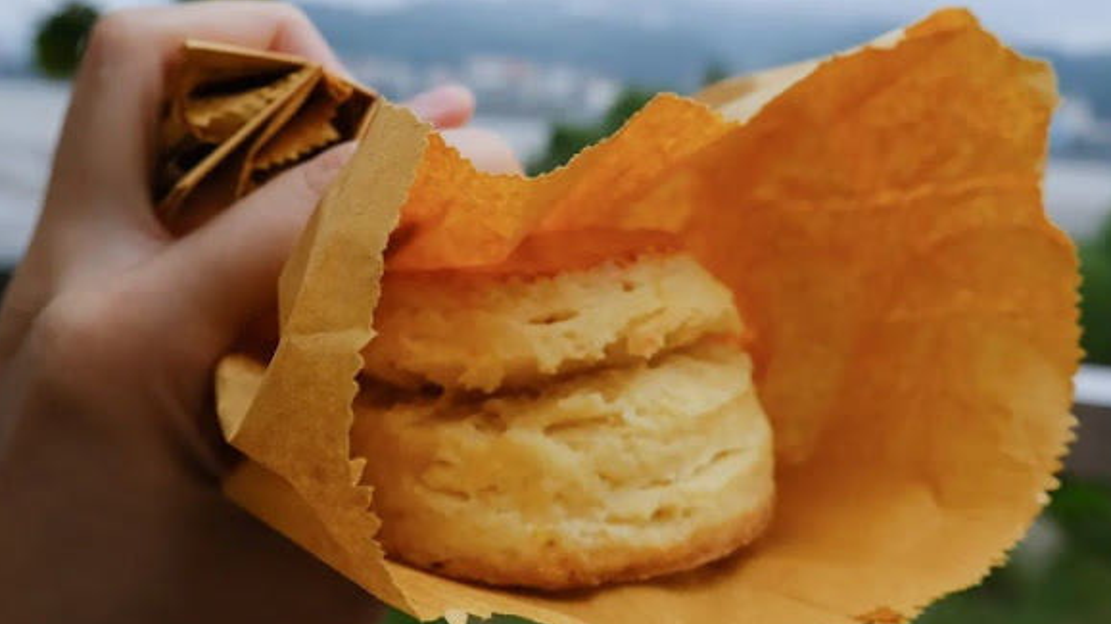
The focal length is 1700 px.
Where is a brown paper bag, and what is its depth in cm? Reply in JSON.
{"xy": [824, 294], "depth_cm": 28.4}
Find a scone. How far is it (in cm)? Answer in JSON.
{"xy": [563, 423], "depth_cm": 24.5}
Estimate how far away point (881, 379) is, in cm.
28.3
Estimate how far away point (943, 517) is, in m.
0.267
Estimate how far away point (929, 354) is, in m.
0.279
